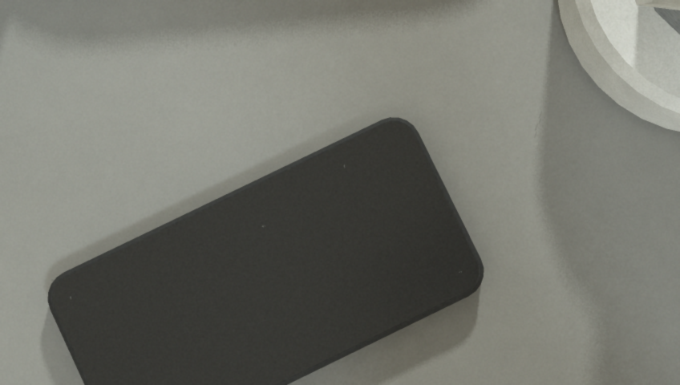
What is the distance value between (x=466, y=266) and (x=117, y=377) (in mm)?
130

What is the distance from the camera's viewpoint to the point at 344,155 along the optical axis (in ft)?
1.426

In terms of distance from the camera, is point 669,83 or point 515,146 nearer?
point 669,83

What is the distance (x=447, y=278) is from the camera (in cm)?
43.0

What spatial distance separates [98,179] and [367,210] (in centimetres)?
10.0

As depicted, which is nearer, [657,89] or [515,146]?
[657,89]

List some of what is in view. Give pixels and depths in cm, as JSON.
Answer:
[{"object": "phone", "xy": [275, 272], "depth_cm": 43.0}]

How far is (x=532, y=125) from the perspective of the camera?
444 mm

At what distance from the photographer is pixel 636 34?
411mm

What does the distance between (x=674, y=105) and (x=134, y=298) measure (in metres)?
0.200

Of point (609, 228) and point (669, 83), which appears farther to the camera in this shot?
point (609, 228)

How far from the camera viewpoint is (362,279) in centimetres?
43.0

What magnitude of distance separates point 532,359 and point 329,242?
8.4 cm

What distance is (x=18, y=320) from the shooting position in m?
0.437

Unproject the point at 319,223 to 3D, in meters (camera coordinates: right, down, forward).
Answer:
(-0.007, 0.011, 0.432)

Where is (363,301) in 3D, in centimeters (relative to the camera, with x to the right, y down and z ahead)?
(0.8, 3.9, 42.9)

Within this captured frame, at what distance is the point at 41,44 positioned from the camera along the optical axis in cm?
44.7

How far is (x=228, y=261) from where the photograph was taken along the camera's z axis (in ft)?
1.414
